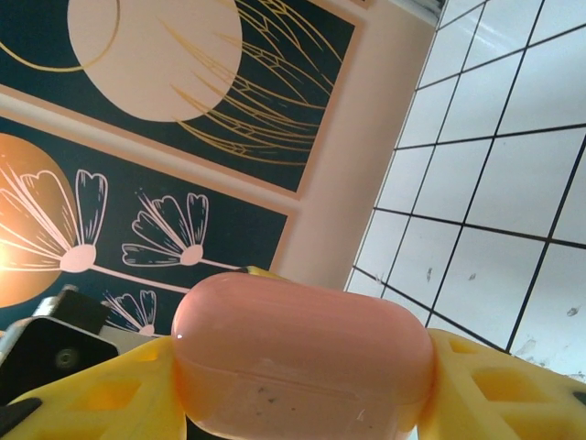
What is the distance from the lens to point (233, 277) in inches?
3.21

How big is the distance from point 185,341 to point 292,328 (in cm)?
2.3

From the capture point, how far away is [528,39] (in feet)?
1.265

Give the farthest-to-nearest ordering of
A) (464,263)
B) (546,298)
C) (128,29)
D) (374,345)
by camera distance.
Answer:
(128,29) > (464,263) > (546,298) > (374,345)

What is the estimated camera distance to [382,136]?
0.658 metres

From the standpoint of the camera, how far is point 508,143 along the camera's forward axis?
367 millimetres

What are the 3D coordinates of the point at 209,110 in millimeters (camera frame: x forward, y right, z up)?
(584, -135, 183)

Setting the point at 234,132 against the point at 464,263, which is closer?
the point at 464,263

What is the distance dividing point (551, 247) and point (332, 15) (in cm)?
51.5

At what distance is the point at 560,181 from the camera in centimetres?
30.1

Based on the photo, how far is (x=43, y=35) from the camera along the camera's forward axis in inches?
20.15

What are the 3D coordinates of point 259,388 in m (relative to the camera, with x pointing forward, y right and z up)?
(0.073, -0.007, -0.033)

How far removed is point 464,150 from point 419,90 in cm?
18.9

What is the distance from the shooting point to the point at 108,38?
1.750ft

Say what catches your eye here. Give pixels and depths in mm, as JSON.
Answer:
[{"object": "closed coral-pink charging case", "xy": [302, 352], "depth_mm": 71}]

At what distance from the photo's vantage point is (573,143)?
30.2cm

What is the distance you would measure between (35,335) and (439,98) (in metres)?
0.531

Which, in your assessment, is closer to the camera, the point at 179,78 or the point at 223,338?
the point at 223,338
